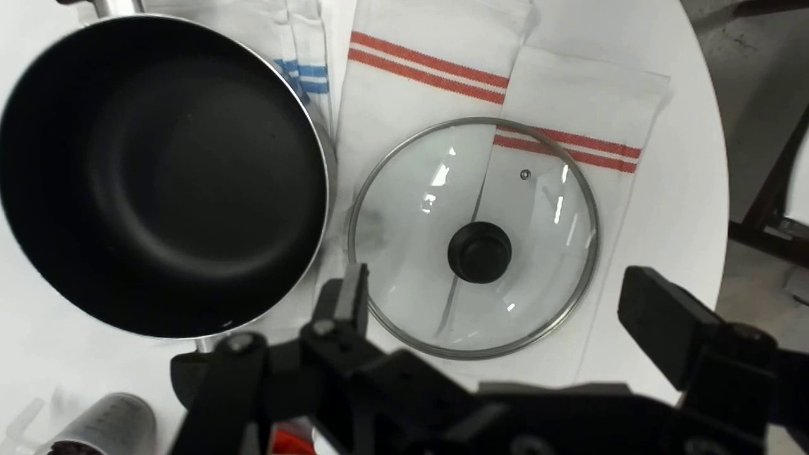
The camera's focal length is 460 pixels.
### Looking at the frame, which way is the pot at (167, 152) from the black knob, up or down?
up

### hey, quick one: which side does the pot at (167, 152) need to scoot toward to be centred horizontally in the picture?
right

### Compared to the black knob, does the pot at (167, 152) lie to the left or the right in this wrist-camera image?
left

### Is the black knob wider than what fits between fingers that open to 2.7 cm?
yes

